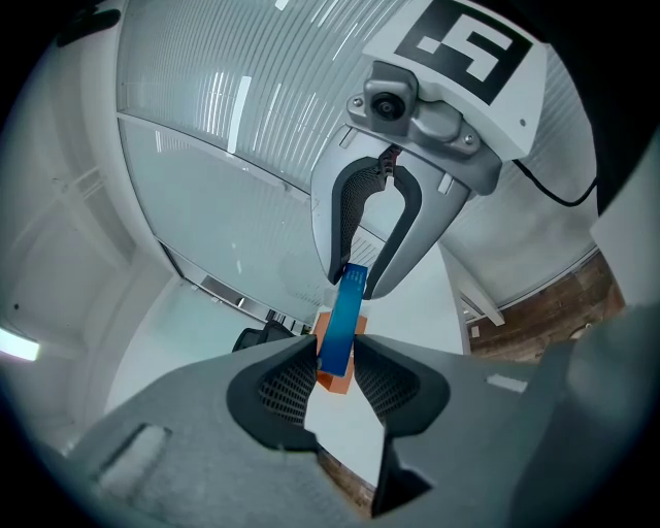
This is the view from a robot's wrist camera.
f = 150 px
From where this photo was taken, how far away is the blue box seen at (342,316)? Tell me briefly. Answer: The range from the camera to the blue box seen at (342,316) is 116 mm.
